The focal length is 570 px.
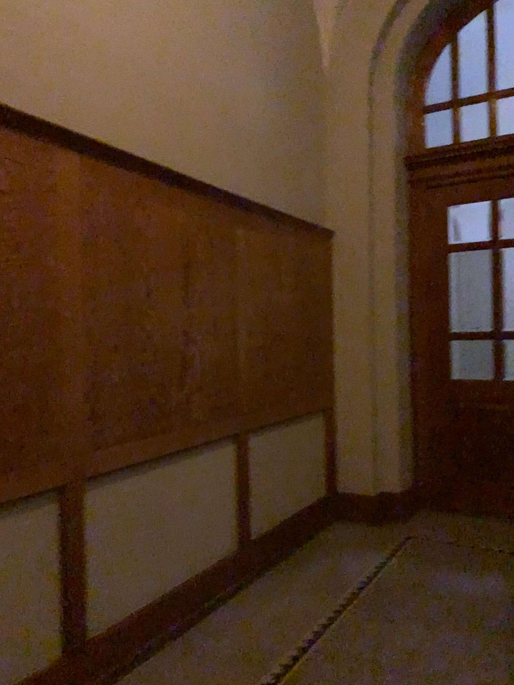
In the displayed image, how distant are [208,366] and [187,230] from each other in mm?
743

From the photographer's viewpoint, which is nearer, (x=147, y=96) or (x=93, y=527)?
(x=93, y=527)

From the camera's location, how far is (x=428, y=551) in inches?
147

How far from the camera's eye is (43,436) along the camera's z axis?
2133 mm

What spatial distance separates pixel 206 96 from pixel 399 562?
3015mm

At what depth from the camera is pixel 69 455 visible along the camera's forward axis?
2.25m

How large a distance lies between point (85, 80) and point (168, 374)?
4.48 ft

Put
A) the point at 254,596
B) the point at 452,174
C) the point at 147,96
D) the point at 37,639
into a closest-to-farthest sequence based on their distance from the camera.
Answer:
the point at 37,639, the point at 147,96, the point at 254,596, the point at 452,174

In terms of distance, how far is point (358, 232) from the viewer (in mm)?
4422

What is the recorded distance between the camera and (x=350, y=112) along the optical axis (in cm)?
442

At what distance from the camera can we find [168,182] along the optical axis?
2.83 meters

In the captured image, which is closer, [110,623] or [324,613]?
[110,623]

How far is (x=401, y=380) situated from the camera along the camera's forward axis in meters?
4.65

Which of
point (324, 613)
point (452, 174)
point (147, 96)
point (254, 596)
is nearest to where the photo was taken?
point (147, 96)

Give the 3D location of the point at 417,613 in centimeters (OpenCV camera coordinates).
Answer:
(83, 142, 292)

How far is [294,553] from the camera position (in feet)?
12.3

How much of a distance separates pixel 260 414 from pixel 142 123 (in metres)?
1.85

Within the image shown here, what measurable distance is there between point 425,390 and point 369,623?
2211mm

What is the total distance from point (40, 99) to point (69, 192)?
0.36m

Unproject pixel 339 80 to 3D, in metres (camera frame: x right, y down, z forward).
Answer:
(0.65, -1.97, 4.40)

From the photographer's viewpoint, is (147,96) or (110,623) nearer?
(110,623)

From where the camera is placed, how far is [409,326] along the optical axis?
4.66 meters

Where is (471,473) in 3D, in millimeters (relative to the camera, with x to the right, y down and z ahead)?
(1670, 1076, 4418)
